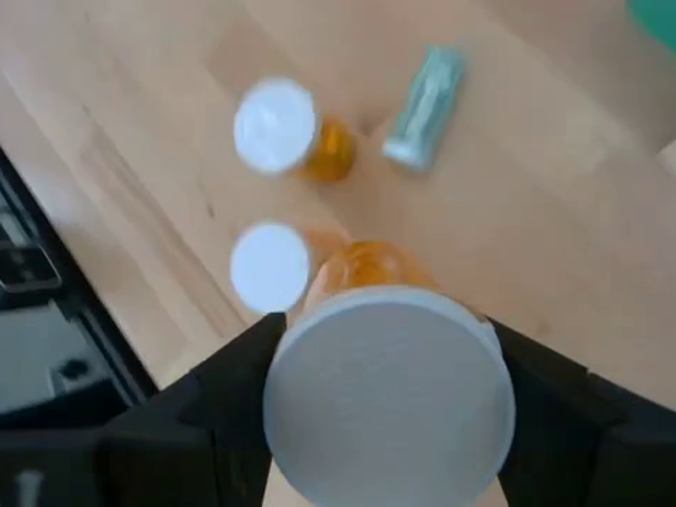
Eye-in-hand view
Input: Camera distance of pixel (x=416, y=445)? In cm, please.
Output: 8.2 cm.
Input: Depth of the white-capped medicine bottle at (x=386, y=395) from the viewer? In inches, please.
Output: 3.2 in.
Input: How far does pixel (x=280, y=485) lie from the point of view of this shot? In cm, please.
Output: 30.1 cm.
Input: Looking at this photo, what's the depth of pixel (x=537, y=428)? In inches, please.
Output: 2.9 in.
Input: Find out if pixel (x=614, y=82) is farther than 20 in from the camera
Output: No.
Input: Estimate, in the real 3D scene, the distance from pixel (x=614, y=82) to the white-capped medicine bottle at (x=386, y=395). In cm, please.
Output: 22.4 cm.
